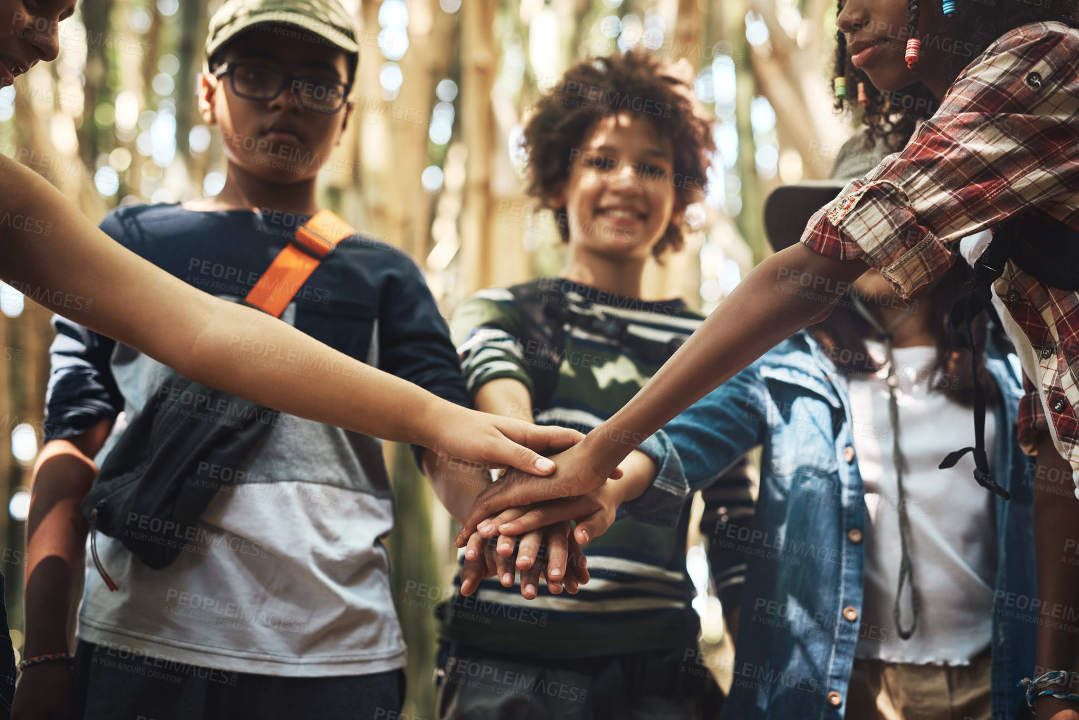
The camera sees the eyeglasses with black frame at a depth of 1.3 m.
From the viewpoint of this photo, the backpack @ (196, 431) is 1.2 m away.
Seen from the camera, the striped shirt @ (628, 547) lies at a depth of 1.3 m.
